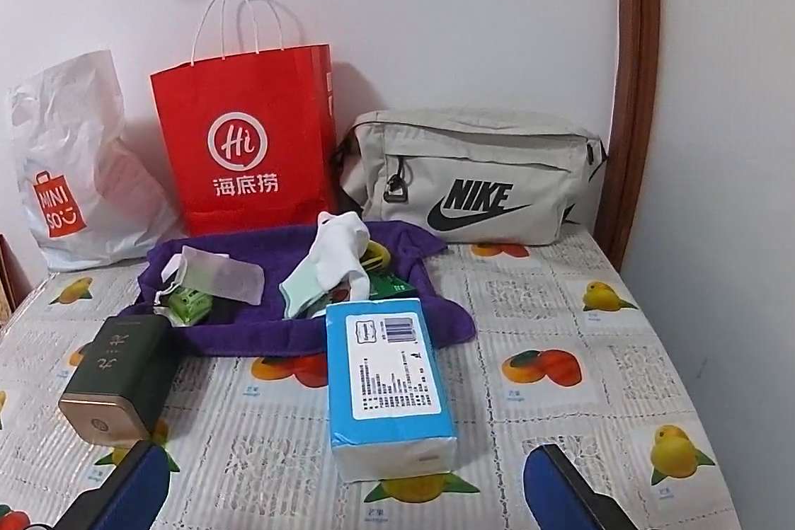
**Question:** In physical terms, which is narrower: the white pouch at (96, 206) or the blue tissue pack?
Options: the blue tissue pack | the white pouch
**Answer:** the blue tissue pack

**Question:** What camera-frame translation would place the white pouch at (96, 206) exactly where the blue tissue pack at (391, 421) is (left/right, up/down, forward/back)?
Options: 38.1 centimeters right; 23.2 centimeters down; 21.9 centimeters back | 38.1 centimeters left; 23.2 centimeters down; 21.9 centimeters back | 38.1 centimeters left; 23.2 centimeters up; 21.9 centimeters back | 38.1 centimeters right; 23.2 centimeters up; 21.9 centimeters back
**Answer:** 38.1 centimeters right; 23.2 centimeters down; 21.9 centimeters back

**Question:** In image coordinates, is the purple towel at (258, 331) located right or left of the white pouch?
Options: right | left
**Answer:** right

**Question:** Which way, up or down in the image, would the purple towel at (258, 331) have to slide to end up at the blue tissue pack?
Options: down | up
**Answer:** down

